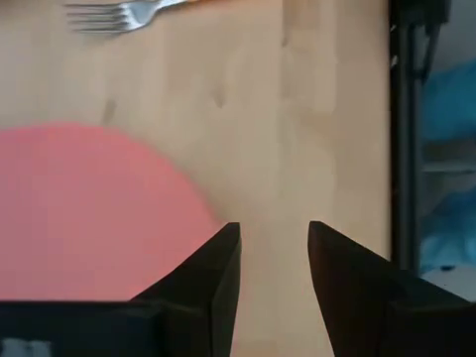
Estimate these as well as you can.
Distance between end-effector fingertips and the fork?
23.7 centimeters
